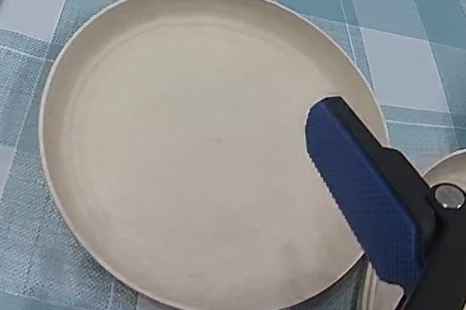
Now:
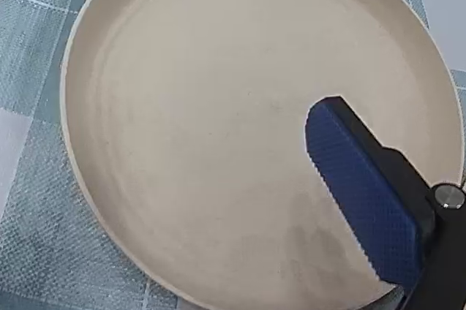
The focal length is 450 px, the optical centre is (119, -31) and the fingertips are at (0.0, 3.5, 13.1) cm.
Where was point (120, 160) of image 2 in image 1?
[91, 184]
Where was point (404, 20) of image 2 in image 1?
[341, 65]
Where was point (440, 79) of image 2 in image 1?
[372, 116]
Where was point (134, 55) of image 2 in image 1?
[101, 97]
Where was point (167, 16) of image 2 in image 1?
[129, 64]
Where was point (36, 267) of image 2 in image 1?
[20, 270]
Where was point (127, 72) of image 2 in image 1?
[97, 110]
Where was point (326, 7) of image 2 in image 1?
[270, 55]
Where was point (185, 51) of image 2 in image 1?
[145, 94]
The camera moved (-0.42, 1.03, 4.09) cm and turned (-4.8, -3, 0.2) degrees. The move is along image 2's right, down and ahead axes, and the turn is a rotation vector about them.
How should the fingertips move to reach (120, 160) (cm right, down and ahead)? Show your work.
Match in image 1: (91, 184)
Lens distortion: too large to triangulate
Estimated depth ≈ 16.9 cm
Right of the camera ≈ 0.0 cm
Down from the camera ≈ 7.7 cm
Offset = (right, down, depth) − fingertips = (0.0, 7.7, 16.9) − (0.0, 3.5, 13.1) = (0.0, 4.2, 3.8) cm
Would the fingertips close on that exact spot? no
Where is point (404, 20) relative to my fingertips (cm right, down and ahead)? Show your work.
Match in image 1: (341, 65)
Lens distortion: too large to triangulate
Estimated depth ≈ 21.2 cm
Right of the camera ≈ 15.8 cm
Down from the camera ≈ 2.8 cm
Offset = (right, down, depth) − fingertips = (15.8, 2.8, 21.2) − (0.0, 3.5, 13.1) = (15.8, -0.7, 8.1) cm
Would the fingertips close on that exact spot? no
